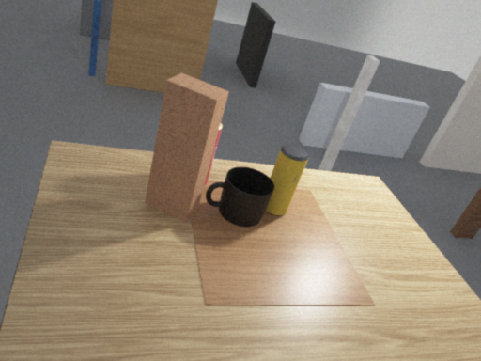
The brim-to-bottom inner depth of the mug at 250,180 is 67 mm.
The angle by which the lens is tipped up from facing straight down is 58°.
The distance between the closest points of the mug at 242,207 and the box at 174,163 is 7 mm.
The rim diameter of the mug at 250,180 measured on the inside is 87 mm.
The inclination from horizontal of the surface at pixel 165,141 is 90°.
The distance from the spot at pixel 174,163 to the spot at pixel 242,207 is 143 mm.
